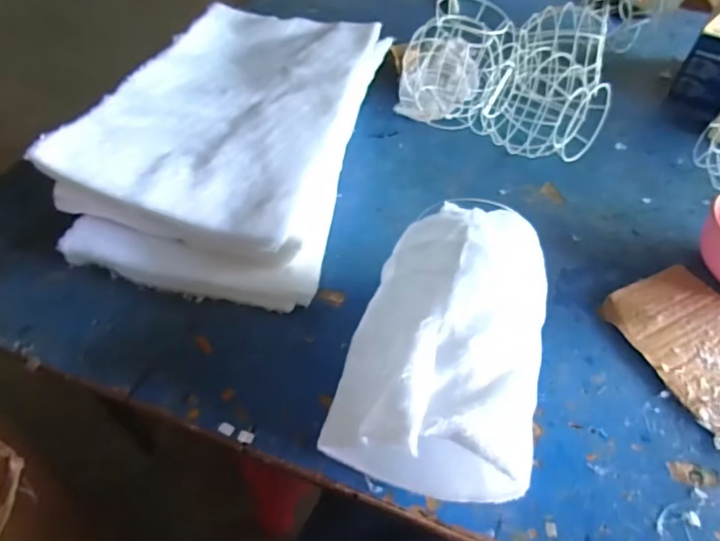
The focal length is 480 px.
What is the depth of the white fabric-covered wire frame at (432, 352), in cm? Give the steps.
Edges: (445, 201), (445, 500)
Physical span ≈ 25.3 cm
Span in the image = 500 − 201 = 299 px
Depth = focal length × physical span / span in the image = 480 × 25.3 / 299 = 40.6 cm
